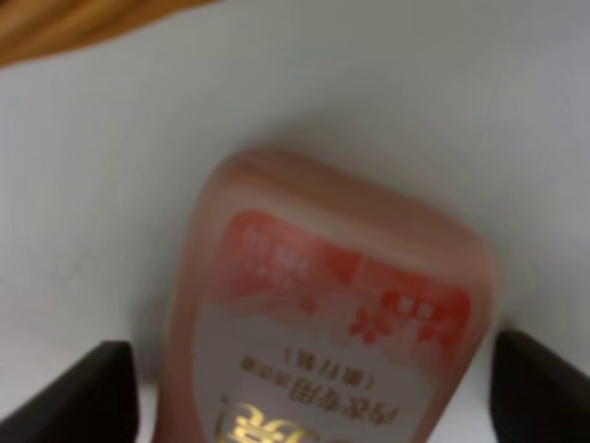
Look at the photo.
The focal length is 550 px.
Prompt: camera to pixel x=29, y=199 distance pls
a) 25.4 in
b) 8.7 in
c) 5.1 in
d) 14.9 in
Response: c

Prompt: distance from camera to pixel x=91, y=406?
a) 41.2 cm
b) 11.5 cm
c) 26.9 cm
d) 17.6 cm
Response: b

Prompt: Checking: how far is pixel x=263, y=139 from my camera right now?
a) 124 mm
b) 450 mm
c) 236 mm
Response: a

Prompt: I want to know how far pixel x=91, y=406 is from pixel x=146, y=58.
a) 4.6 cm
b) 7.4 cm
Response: b

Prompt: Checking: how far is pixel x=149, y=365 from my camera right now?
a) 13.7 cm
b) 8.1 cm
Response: a

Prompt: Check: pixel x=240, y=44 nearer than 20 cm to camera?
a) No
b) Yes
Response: b

